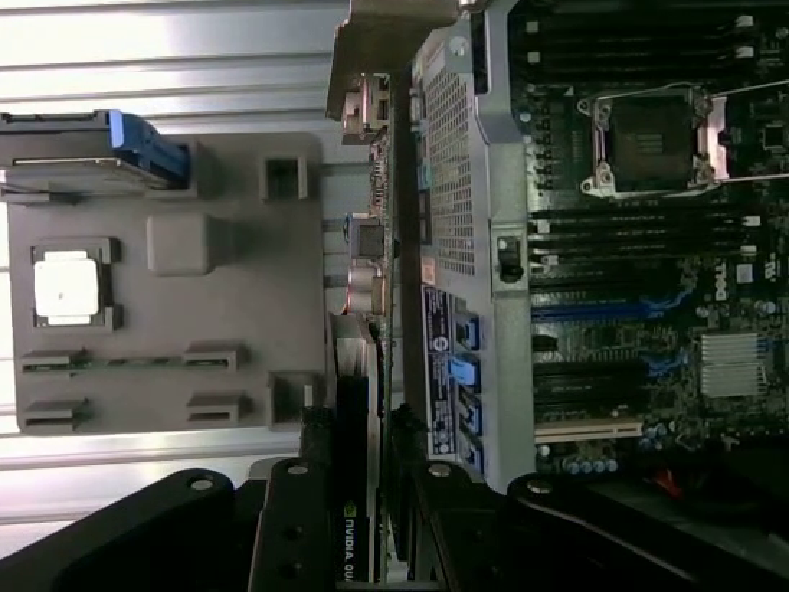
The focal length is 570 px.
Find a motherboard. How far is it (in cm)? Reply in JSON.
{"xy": [655, 123], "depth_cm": 39.3}
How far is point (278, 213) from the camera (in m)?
0.40
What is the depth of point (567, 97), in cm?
39.1
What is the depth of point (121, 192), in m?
0.37
